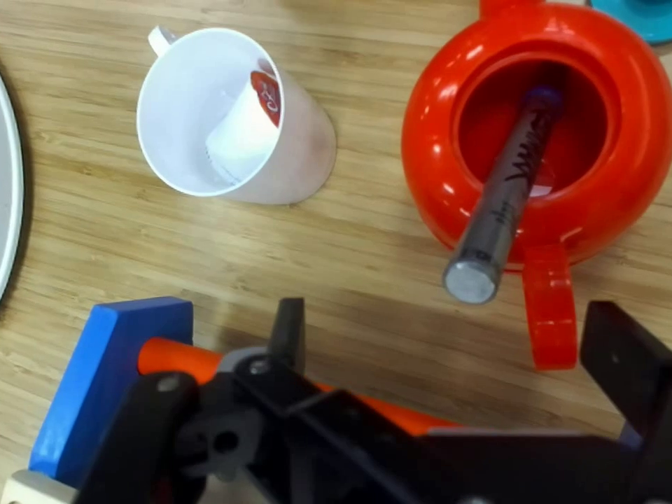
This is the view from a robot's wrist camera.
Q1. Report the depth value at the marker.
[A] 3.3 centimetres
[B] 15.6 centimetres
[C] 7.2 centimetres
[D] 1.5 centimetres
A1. B

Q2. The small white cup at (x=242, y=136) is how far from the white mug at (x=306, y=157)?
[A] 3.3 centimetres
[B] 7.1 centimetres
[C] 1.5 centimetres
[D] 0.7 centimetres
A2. A

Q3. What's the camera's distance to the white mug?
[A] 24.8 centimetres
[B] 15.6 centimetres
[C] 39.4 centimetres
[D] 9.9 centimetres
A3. A

